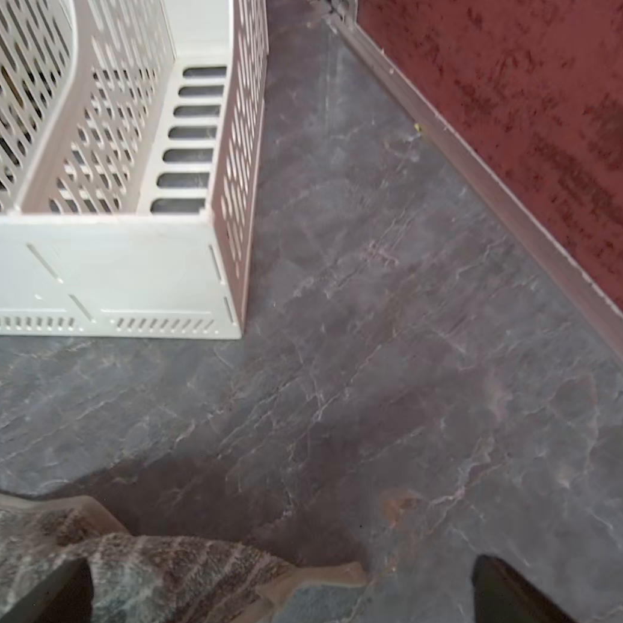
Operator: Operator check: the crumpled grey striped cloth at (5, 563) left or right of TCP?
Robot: My answer: left.
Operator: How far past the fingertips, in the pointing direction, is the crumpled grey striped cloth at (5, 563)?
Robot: 37 millimeters more.
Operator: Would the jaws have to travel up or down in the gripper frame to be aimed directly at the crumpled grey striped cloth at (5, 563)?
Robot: It's down.
